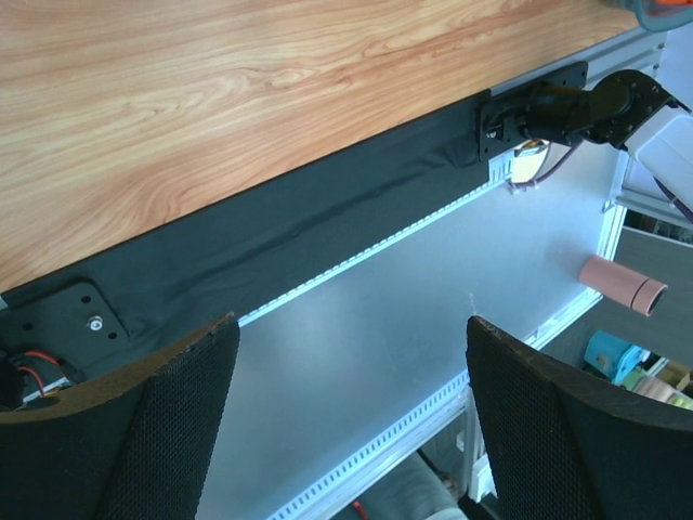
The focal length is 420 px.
Quick one: depth of the black cloth strip near <271, 249>? Answer: ~0.398 m
How far into the scene is pixel <141, 154>, counting from the camera? Answer: ~0.302 m
what depth is pixel <523, 67> at Answer: ~0.490 m
